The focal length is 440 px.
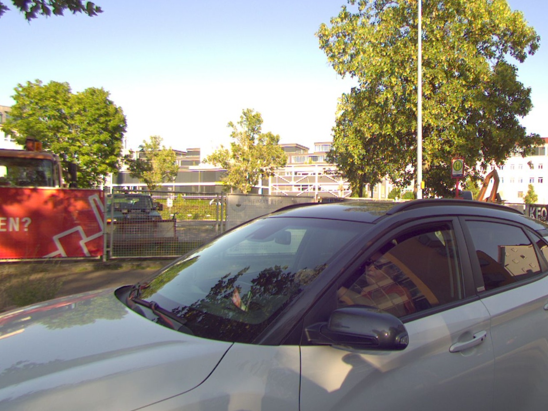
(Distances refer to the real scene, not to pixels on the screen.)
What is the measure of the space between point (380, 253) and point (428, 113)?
11.8 meters

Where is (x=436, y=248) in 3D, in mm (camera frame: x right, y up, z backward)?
(1332, -336, -3467)

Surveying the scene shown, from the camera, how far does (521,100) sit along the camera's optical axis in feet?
47.5

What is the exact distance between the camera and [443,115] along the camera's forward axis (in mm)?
15312

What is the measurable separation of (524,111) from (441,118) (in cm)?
356

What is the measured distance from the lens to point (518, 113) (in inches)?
628

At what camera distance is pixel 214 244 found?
8.43ft

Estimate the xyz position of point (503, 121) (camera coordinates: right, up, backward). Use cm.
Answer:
(868, 305, -1577)

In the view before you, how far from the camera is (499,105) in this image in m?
16.1

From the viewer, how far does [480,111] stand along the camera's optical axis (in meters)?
15.1

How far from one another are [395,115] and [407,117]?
0.51 m

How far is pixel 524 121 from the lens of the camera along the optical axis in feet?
52.3

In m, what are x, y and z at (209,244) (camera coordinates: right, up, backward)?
(-0.36, -0.22, -2.60)

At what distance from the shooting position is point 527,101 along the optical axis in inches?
565

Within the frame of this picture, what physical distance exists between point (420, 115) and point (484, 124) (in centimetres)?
227

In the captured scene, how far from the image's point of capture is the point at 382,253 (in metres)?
3.64
